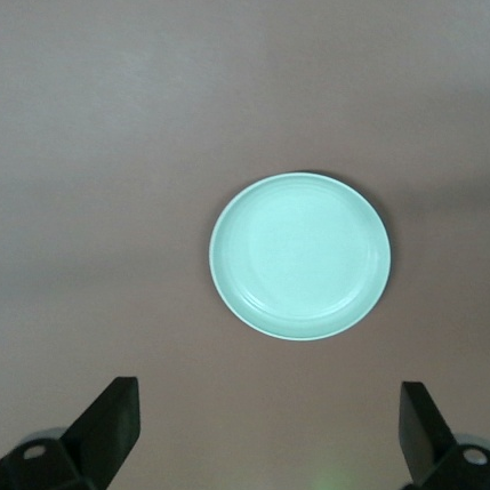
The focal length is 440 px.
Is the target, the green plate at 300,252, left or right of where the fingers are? For the green plate at 300,252, it's right.
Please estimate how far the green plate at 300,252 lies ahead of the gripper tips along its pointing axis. 349 millimeters more.
